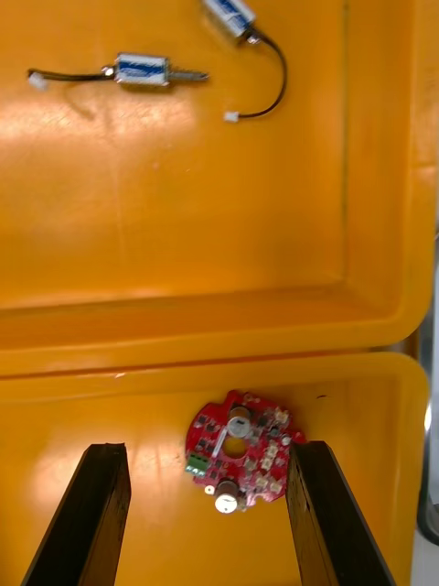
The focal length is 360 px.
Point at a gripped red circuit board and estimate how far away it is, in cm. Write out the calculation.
Position in the image: (267, 434)
Edge pixels: (217, 508), (262, 397)
Span in pixels = √((262 − 217)² + (508 − 397)²) = 120 px
True span ≈ 8.8 cm
Distance from the camera = focal length × true span / span in pixels = 360 × 8.8 / 120 = 26.4 cm
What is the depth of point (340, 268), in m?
0.253
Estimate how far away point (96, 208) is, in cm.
23.8
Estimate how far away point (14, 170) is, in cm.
23.0
